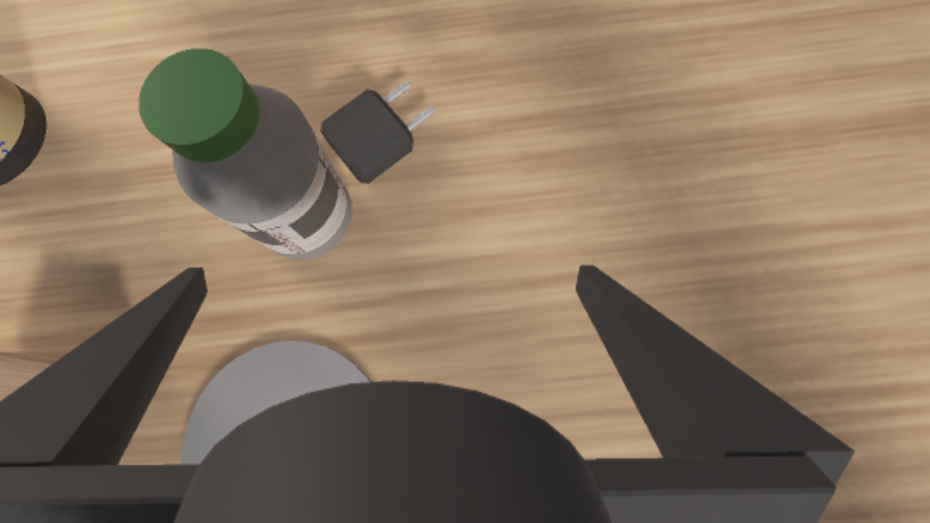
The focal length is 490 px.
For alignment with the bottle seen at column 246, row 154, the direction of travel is left.
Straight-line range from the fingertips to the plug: 0.118 m.
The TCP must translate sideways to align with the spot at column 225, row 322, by 0.081 m to the left.
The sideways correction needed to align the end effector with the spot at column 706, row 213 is 0.149 m to the right.
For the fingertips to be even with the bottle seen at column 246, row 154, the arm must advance 0.033 m.
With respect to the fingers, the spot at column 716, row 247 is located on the right.
